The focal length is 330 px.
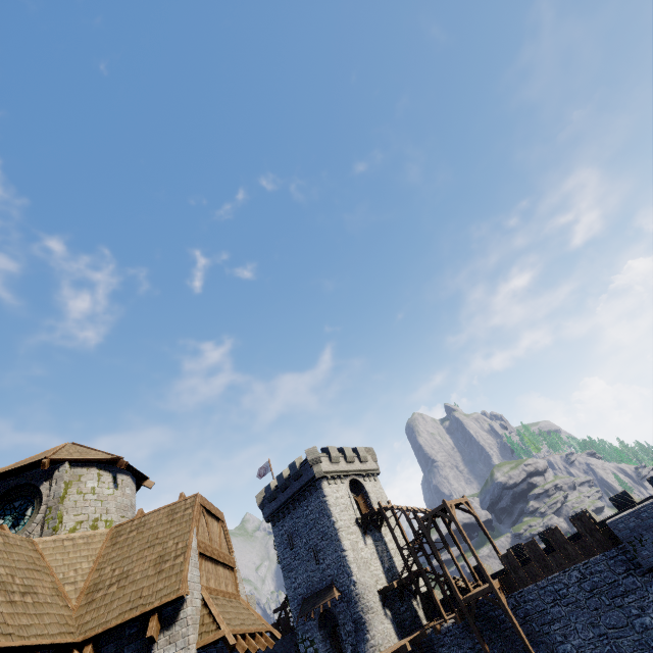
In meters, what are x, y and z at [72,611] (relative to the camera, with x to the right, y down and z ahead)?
(-6.73, 7.57, 8.67)

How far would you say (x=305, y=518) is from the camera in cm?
3434

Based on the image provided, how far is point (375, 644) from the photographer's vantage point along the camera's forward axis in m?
25.6

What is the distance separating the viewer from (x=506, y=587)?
23.8 m

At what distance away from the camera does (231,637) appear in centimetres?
817

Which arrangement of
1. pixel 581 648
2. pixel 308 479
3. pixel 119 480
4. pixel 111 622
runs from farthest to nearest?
pixel 308 479
pixel 581 648
pixel 119 480
pixel 111 622

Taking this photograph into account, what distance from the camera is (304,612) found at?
101ft

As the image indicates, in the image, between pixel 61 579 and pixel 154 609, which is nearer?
pixel 154 609

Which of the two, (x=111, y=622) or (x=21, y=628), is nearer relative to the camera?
(x=21, y=628)

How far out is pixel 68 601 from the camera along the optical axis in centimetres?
884

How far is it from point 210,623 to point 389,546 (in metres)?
30.6

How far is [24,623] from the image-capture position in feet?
23.3

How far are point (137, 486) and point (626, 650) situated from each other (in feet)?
95.5

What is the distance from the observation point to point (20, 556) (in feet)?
29.0

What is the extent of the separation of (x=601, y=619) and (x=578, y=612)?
46.6 inches

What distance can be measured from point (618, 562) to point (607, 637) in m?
4.34

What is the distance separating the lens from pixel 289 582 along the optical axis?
33688 mm

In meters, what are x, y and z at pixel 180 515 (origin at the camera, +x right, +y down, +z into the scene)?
(-4.99, 6.45, 11.12)

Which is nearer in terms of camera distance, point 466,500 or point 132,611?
point 132,611

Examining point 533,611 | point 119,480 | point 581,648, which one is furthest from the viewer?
point 533,611

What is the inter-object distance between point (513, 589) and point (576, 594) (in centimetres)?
392

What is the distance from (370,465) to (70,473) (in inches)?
1344

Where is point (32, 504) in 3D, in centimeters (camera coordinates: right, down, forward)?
(-1044, 631, 1158)
